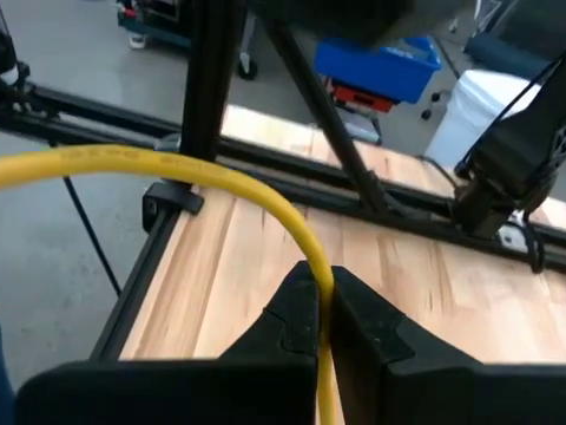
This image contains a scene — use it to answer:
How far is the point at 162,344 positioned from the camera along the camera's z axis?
30.8cm

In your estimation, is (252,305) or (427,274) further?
(427,274)

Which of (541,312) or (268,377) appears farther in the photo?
(541,312)

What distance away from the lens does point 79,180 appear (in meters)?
1.435

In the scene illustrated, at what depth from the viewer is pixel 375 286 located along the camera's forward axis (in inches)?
16.10

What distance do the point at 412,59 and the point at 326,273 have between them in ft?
6.076

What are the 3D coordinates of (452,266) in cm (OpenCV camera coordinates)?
(20.6, 6.6, 46.3)

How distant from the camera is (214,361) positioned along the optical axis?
0.119 ft

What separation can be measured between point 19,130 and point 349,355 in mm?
489

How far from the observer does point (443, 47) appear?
10.639 ft

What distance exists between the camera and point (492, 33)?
2529 mm

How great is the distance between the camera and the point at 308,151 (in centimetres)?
56.0

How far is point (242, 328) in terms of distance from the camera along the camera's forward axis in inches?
13.20

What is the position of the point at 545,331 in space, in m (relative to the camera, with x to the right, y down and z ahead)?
(0.296, 0.134, 0.424)

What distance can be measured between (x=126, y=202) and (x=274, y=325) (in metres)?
1.460

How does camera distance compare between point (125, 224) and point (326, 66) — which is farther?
point (326, 66)

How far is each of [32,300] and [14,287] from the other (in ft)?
0.231

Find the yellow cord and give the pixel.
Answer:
(322, 283)
